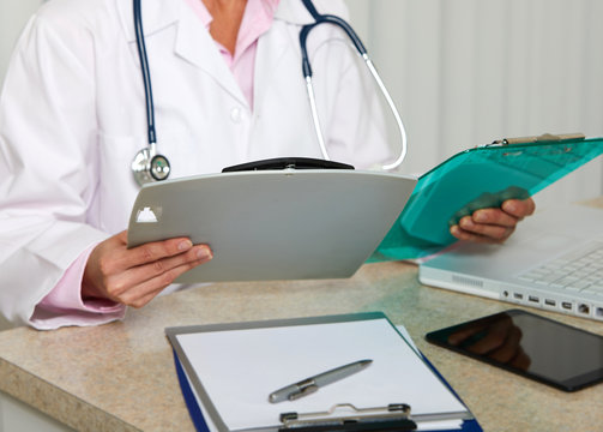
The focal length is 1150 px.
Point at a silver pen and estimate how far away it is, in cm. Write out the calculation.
Pixel: (317, 382)
Opposite edges: (269, 400), (372, 360)
Size in pixels = √((372 - 269)² + (400 - 360)²) = 110 px
Real size ≈ 8.4 cm
Depth = focal length · real size / size in pixels = 1150 · 8.4 / 110 = 87.8 cm
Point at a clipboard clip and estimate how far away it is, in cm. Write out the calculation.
Pixel: (288, 165)
Opposite edges: (222, 169), (351, 166)
Size in pixels = √((351 - 222)² + (169 - 166)²) = 129 px
Real size ≈ 11.0 cm
Depth = focal length · real size / size in pixels = 1150 · 11.0 / 129 = 98.1 cm
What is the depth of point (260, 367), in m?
0.922
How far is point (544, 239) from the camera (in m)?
1.258
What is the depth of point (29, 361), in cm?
98.3
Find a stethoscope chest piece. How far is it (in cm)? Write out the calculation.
Pixel: (150, 167)
Opposite edges: (131, 166), (170, 168)
Size in pixels = √((170 - 131)² + (168 - 166)²) = 39 px
Real size ≈ 4.3 cm
Depth = focal length · real size / size in pixels = 1150 · 4.3 / 39 = 126.8 cm
